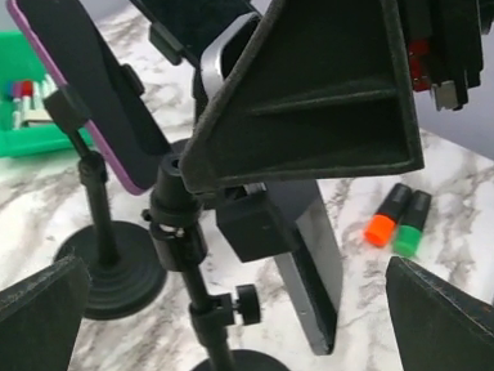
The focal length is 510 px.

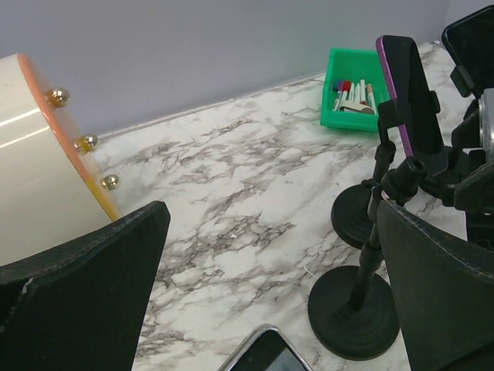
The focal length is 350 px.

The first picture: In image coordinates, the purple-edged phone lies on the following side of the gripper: left.
